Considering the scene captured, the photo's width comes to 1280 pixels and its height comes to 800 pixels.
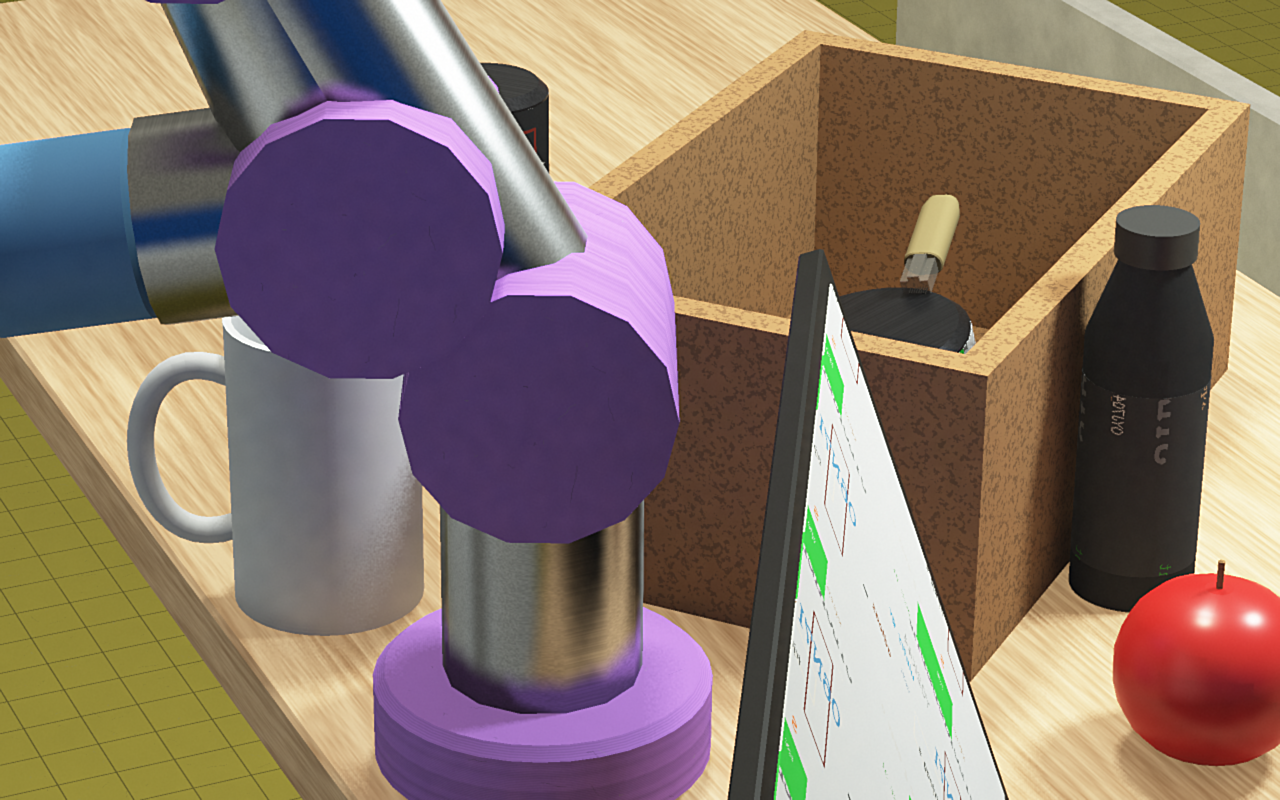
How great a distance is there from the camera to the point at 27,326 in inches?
44.35

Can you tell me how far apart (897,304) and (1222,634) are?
0.279 m

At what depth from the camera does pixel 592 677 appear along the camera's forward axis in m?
1.176

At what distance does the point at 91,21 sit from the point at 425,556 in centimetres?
65.0

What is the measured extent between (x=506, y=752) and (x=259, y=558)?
0.568 feet

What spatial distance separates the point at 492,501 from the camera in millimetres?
1127

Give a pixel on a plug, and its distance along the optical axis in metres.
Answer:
(929, 244), 1.433 metres

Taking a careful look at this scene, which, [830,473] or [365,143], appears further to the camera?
[365,143]

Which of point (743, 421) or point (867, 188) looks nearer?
point (743, 421)

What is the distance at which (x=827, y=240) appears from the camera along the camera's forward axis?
1.561 metres

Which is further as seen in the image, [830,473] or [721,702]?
[721,702]

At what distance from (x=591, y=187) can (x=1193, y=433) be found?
25.2cm

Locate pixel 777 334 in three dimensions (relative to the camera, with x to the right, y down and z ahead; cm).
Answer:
(4.8, -2.3, 124.9)

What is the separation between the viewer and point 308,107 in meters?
1.084

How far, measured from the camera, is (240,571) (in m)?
1.305

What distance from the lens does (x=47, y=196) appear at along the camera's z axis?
43.63 inches

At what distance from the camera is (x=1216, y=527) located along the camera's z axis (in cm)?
137.9

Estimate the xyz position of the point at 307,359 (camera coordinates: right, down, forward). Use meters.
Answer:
(-0.103, -0.013, 1.104)
